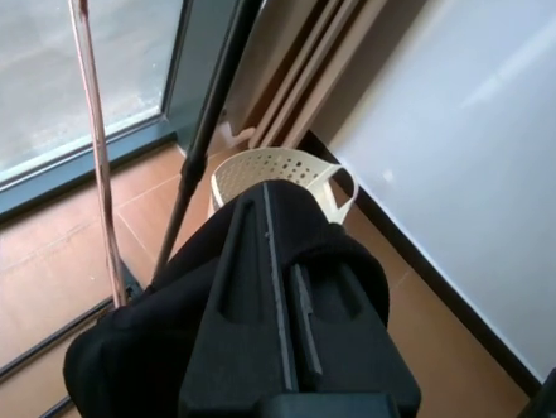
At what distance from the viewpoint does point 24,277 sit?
1.118 m

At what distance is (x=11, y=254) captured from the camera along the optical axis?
112.9cm

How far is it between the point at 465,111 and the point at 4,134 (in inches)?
51.37

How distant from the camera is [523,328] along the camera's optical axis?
1.357 m

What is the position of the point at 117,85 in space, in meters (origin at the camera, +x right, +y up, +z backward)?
(-0.511, 0.394, -1.273)

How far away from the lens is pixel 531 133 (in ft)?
3.590

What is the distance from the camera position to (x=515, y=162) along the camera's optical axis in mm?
1150

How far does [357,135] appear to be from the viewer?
1.465 meters

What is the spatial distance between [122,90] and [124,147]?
0.189 m

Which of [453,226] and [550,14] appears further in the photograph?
[453,226]

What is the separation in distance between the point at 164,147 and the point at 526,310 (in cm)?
130.1

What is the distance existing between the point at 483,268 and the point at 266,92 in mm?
898

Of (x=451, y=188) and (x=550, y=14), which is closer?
(x=550, y=14)

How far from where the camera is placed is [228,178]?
1.231 meters

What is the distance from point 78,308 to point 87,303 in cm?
2.7

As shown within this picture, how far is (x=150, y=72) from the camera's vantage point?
131.5cm

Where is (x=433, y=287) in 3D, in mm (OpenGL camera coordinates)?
(547, -279, -1513)

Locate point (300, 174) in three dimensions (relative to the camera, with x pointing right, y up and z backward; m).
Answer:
(0.067, 0.109, -1.324)

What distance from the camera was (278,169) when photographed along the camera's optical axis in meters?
1.315

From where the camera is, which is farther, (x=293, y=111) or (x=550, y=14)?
(x=293, y=111)

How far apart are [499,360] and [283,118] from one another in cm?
110.9
